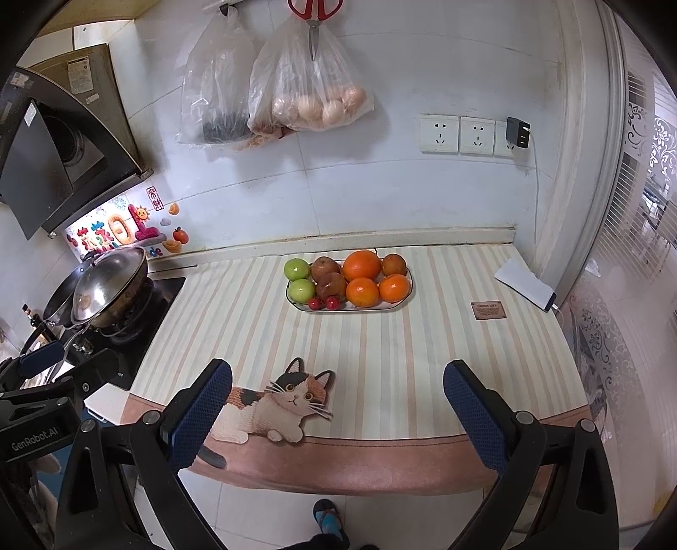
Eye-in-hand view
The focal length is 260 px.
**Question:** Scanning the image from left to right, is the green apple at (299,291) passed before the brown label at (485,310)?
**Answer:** Yes

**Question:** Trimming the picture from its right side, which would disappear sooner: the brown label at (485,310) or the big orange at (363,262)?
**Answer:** The brown label

